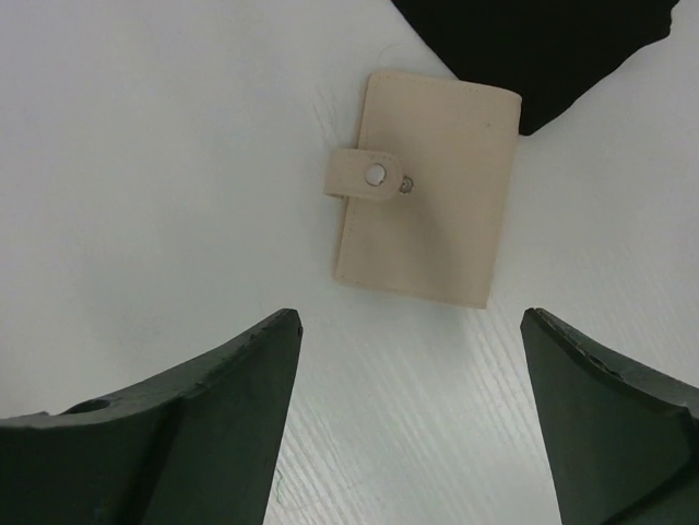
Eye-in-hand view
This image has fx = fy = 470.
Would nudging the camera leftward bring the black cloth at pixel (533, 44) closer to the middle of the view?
no
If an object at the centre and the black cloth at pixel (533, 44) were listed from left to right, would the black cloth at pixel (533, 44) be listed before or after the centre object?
after
